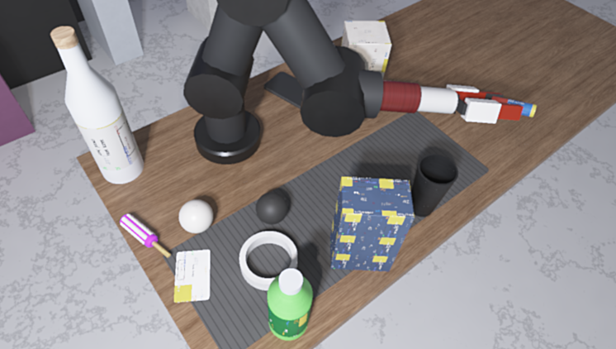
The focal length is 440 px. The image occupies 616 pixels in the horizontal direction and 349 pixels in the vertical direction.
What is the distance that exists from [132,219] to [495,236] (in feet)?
4.738

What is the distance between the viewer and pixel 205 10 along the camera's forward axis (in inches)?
92.24

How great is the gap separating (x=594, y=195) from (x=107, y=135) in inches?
76.94

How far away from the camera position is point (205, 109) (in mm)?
747

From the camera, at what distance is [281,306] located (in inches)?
22.47

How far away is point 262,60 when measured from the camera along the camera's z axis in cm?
230.7

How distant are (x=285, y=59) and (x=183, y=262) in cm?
36.7

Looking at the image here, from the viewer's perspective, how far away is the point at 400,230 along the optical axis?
0.625m

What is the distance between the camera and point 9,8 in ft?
6.045

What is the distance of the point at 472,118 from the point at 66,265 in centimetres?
148.1

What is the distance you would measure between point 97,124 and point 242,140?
26.1 centimetres

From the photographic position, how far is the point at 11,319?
4.715 ft

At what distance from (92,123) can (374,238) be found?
47.3 cm

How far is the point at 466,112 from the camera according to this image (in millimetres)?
694

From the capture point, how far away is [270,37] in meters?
0.634

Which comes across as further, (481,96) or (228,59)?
(481,96)

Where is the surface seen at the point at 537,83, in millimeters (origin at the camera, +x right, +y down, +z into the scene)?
(548, -217, 1050)

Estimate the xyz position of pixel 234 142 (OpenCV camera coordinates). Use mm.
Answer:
(-141, -61, 841)

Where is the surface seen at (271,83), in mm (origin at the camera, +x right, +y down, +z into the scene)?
(-84, -207, 989)
